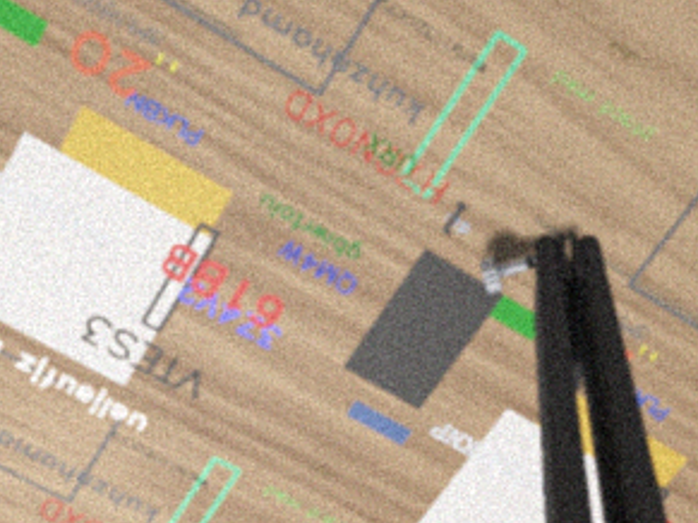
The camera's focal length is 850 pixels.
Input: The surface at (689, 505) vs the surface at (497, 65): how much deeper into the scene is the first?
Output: 5.5 centimeters.
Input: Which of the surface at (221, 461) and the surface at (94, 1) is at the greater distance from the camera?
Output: The surface at (221, 461).
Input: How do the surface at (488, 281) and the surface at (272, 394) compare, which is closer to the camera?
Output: The surface at (488, 281).
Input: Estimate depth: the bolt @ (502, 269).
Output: 26.0 centimeters.
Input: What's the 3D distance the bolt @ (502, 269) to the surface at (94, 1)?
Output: 14.3 centimeters.
